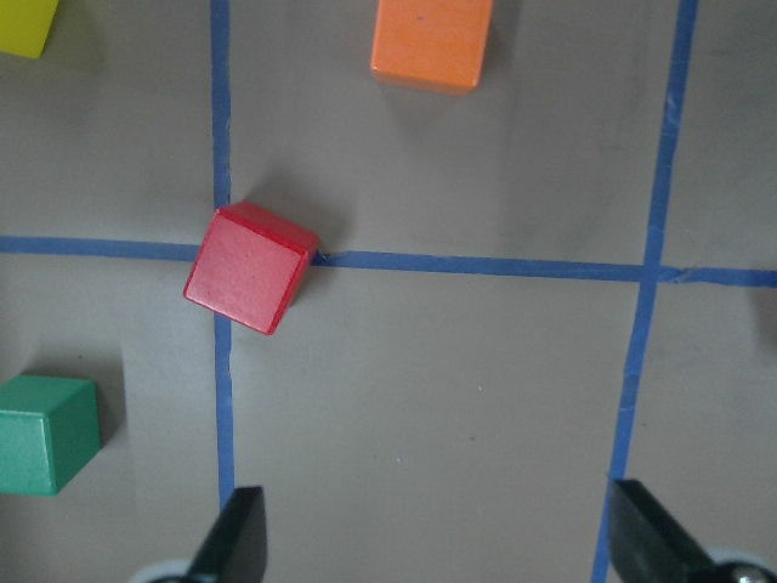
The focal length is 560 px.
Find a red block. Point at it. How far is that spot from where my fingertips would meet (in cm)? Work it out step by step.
Where the fingertips would meet: pixel (432, 494), depth ≈ 16.0 cm
Red block: pixel (255, 255), depth ≈ 27.5 cm
Forward = object depth - fingertip depth = 27.5 - 16.0 = 11.5 cm
Right of the fingertips ≈ -7.8 cm
Down from the fingertips ≈ -7.5 cm
Straight-line distance = sqrt(forward^2 + right^2 + down^2) = sqrt(11.5^2 + (-7.8)^2 + (-7.5)^2) = 15.8 cm
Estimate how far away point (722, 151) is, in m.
0.31
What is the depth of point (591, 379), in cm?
34.0
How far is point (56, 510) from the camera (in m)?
0.37
